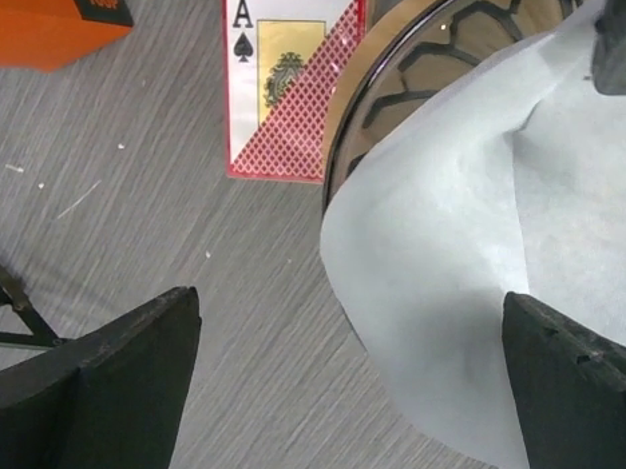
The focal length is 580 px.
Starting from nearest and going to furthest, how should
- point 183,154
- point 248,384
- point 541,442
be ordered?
point 541,442, point 183,154, point 248,384

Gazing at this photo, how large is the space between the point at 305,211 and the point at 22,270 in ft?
0.58

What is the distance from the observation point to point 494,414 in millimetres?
132

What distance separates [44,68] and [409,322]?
25.1cm

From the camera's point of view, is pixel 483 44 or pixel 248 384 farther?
pixel 248 384

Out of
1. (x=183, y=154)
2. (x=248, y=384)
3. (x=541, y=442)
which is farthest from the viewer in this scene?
(x=248, y=384)

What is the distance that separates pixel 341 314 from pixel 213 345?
0.258 feet

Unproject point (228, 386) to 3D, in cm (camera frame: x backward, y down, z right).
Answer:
(-34.0, 8.8, -4.9)

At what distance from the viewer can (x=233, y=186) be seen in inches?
12.01

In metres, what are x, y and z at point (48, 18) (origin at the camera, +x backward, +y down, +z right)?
(-0.232, -0.084, -0.102)

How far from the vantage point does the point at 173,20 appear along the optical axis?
0.948 ft

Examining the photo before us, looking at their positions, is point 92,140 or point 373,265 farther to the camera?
point 92,140

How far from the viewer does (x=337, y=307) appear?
0.31 meters

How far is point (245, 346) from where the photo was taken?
330mm

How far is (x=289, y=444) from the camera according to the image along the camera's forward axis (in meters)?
0.34

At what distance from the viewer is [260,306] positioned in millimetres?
321

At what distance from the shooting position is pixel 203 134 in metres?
0.30

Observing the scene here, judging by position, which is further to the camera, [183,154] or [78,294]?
[78,294]

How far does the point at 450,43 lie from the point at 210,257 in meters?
0.22

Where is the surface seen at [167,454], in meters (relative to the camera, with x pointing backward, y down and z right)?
(-0.128, 0.048, -0.031)

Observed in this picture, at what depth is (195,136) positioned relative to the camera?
303mm

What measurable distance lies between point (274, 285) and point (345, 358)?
56 millimetres

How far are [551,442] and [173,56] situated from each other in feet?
0.83
